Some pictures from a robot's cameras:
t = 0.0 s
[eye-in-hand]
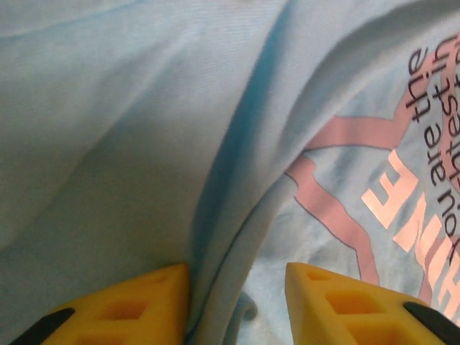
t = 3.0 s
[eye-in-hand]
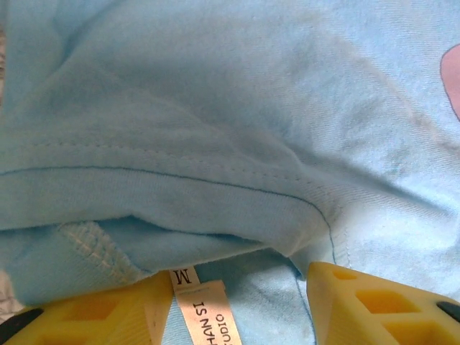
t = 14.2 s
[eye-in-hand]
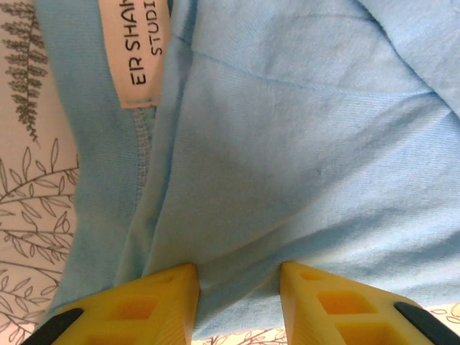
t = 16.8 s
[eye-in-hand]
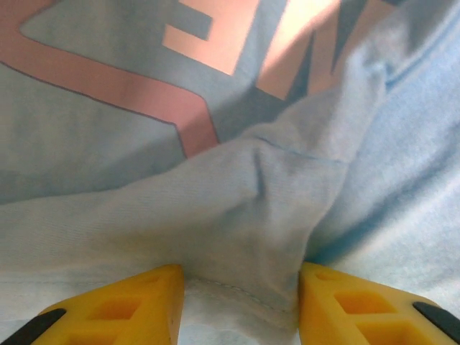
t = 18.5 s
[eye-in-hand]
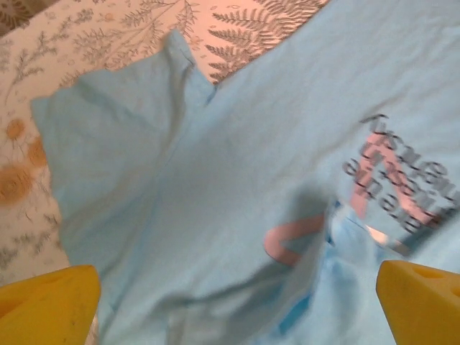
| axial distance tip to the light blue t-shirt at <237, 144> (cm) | 16.3 |
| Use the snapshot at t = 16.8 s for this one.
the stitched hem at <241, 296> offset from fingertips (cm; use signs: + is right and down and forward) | +0.1, +0.7, -0.2 |
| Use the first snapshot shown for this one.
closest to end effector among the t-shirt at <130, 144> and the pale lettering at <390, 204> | t-shirt |
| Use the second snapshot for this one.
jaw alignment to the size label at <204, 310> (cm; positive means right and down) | -1.2, +1.9 |
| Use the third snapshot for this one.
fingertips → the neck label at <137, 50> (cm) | 7.5 |
